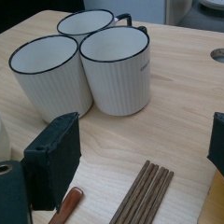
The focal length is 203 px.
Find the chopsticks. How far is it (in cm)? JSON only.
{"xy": [142, 196], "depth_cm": 20.9}
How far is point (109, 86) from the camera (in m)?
0.246
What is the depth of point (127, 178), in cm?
22.7
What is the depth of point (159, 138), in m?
0.260
